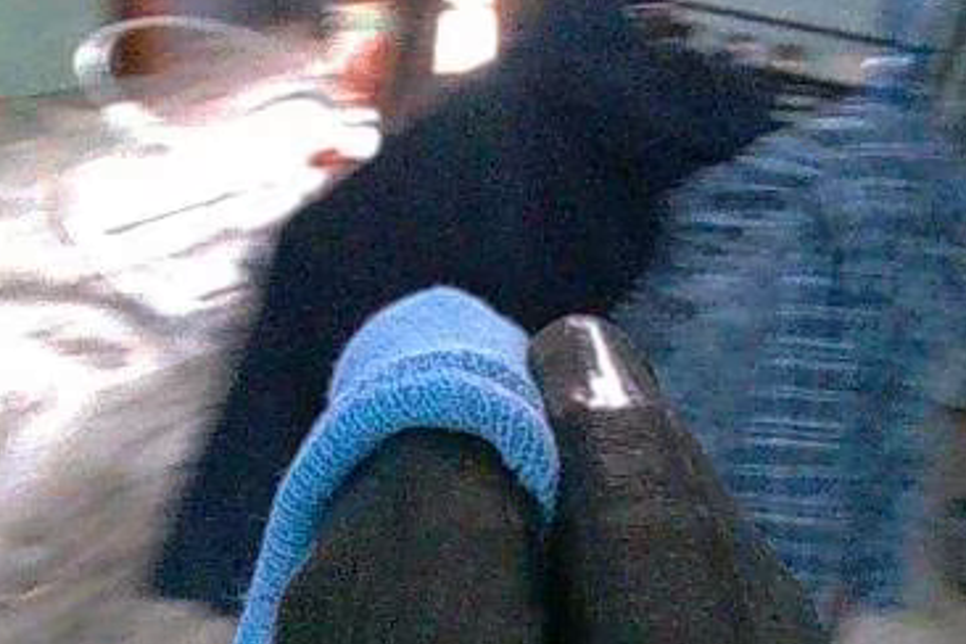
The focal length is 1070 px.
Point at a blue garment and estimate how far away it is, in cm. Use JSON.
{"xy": [806, 296], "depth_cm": 48.4}
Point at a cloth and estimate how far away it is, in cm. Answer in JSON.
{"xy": [436, 360], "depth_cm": 7.5}
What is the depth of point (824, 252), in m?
0.482
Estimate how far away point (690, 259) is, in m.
0.492
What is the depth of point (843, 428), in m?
0.501
